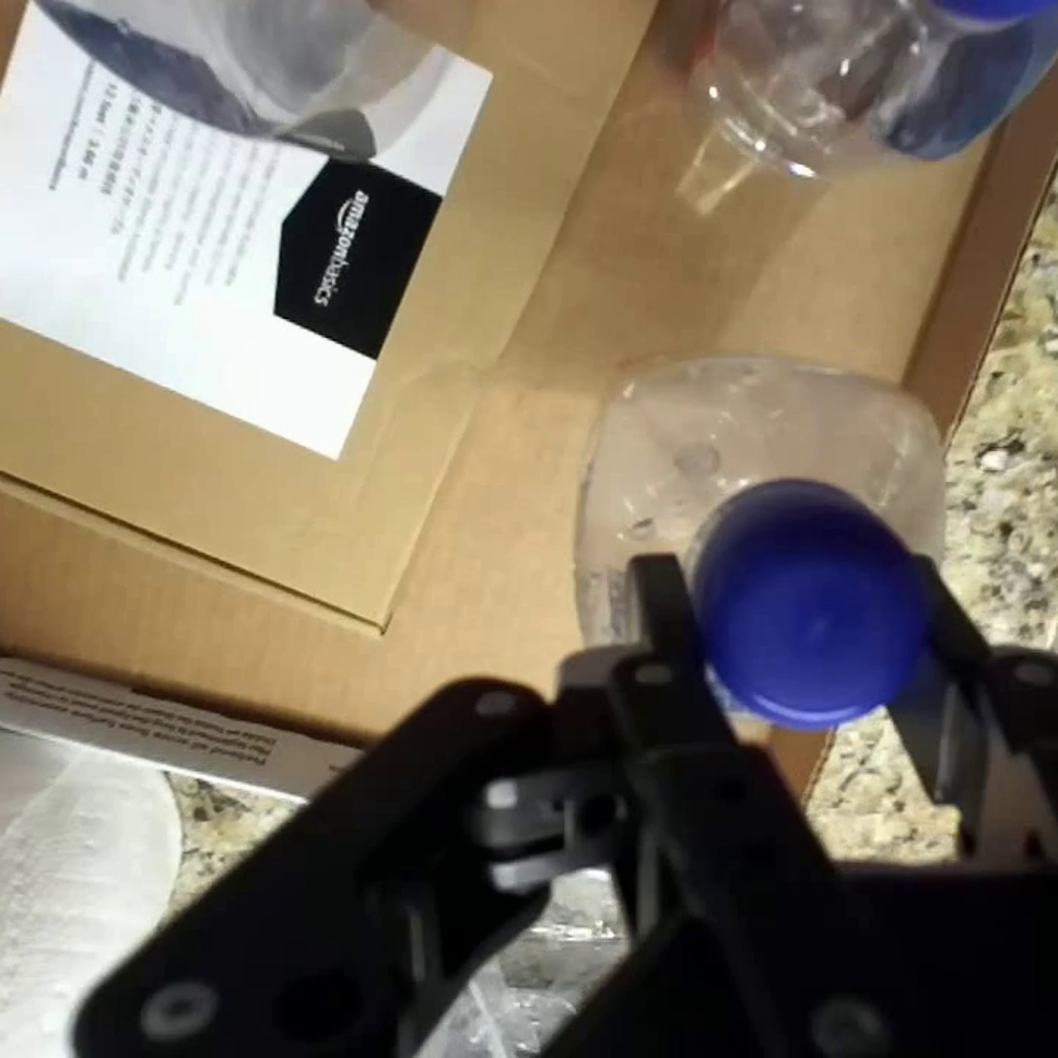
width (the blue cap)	3.3 centimetres.
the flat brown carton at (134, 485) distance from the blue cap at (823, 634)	28.2 centimetres.
